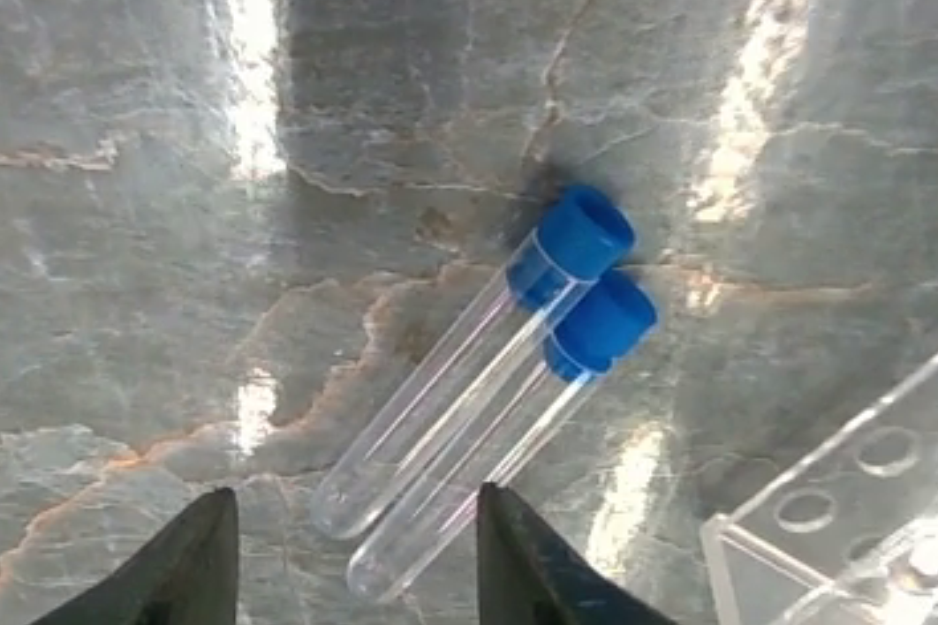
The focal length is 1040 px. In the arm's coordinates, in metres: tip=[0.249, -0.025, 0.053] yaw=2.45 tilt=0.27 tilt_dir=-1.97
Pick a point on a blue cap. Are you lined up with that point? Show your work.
Blue cap: pixel (613, 316)
Where the gripper would land: (377, 344)
Offset right in the image ≈ 0.038 m
Offset up in the image ≈ 0.015 m
Image right, in the arm's axes = (cos(yaw), sin(yaw)) = (cos(2.45), sin(2.45)) = (-0.770, 0.638)
Image up, in the arm's axes = (-sin(yaw), cos(yaw)) = (-0.638, -0.770)
Move = offset right × image right + offset up × image up = 0.038 × (-0.770, 0.638) + 0.015 × (-0.638, -0.770) = (-0.039, 0.013) m
Goal = tip + move = (0.249, -0.025) + (-0.039, 0.013) = (0.210, -0.012) m
Distance to move = √((-0.039)² + 0.013²) = 0.041 m
Lined up (within 0.02 m)? 0.041 ≥ 0.02, so no
